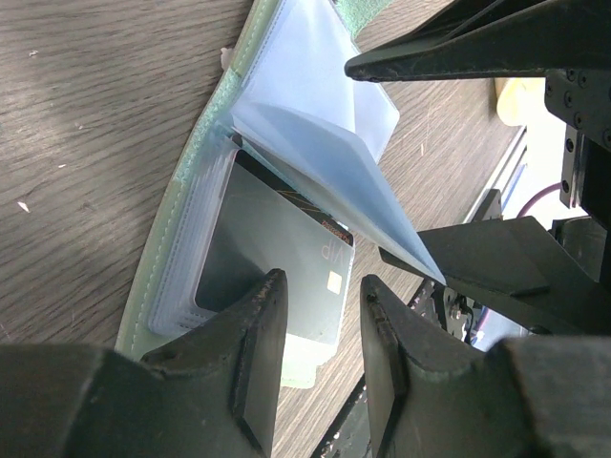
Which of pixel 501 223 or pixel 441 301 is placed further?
pixel 441 301

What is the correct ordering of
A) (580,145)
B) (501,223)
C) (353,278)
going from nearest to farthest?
(580,145) < (501,223) < (353,278)

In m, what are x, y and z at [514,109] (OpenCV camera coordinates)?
(0.219, -0.126, 0.420)

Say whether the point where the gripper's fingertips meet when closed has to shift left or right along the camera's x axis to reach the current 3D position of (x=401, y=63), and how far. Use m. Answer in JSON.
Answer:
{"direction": "right", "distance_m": 0.026}

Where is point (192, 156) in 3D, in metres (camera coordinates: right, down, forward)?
(-0.037, -0.024, 0.139)

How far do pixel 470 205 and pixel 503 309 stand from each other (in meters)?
0.265

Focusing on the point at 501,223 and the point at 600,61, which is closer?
the point at 600,61

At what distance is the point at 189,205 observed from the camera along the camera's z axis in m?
0.133

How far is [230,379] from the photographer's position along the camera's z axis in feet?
0.220

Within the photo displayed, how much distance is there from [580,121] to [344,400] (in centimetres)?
18.3

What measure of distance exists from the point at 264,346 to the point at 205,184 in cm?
5.9

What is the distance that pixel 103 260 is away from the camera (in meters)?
0.119

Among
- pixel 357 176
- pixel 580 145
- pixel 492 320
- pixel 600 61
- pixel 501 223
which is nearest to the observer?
pixel 600 61

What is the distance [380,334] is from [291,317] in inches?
3.07

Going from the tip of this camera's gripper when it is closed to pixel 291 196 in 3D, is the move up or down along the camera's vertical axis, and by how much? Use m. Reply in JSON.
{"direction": "up", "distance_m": 0.031}

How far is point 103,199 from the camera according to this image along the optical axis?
0.118 metres

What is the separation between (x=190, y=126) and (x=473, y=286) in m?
0.125

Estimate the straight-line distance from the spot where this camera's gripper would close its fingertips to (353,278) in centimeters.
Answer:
8.6

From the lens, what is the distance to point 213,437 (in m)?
0.061

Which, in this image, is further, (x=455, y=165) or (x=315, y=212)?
(x=455, y=165)

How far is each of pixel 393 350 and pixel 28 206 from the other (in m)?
0.093

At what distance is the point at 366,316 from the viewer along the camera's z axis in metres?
0.115

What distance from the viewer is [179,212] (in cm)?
13.5

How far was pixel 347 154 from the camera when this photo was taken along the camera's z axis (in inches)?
5.01

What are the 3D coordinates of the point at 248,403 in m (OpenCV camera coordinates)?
(-0.011, 0.033, 0.078)

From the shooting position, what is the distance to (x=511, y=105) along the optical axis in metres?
0.420

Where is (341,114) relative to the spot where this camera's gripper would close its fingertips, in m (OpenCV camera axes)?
(0.010, -0.069, 0.032)
